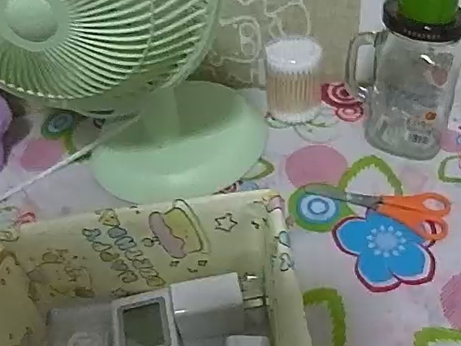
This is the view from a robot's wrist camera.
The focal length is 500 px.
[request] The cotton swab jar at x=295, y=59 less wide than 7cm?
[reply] yes
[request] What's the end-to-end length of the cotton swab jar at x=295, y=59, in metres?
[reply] The length of the cotton swab jar at x=295, y=59 is about 0.087m.
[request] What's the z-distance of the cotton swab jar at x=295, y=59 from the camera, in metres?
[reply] The estimated depth of the cotton swab jar at x=295, y=59 from the camera is 0.449m.
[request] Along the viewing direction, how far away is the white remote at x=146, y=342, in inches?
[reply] Measured from the camera, the white remote at x=146, y=342 is 12.6in away.
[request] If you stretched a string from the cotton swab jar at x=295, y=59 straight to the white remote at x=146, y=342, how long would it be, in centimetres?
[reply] The white remote at x=146, y=342 lies at a distance from the cotton swab jar at x=295, y=59 of about 29.0cm.
